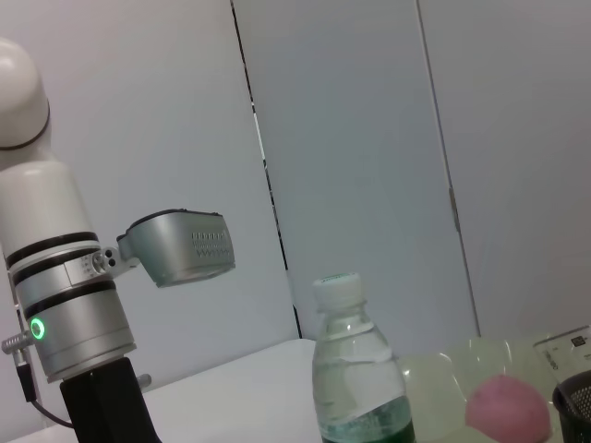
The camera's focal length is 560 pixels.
1. Next, the distance between the point at (241, 219) and the point at (520, 152). Answer in metres. Number only.
0.503
2. Estimate, in the real 3D scene, the distance from the point at (285, 114) to the point at (506, 356). Answer in metres. Number only.
0.476
3. Quick one: the peach or the point at (359, 67), which is farther out from the camera? If something is missing from the image, reply N/A.
point at (359, 67)
